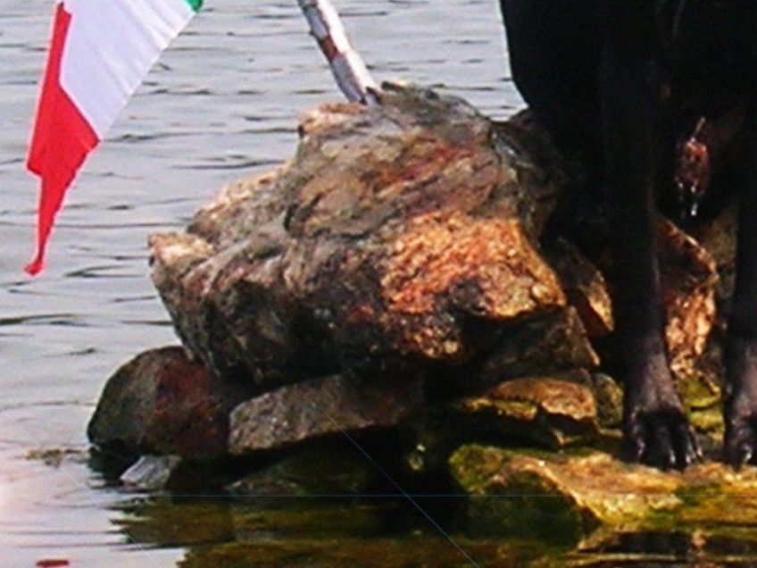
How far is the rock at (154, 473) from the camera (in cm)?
712.5
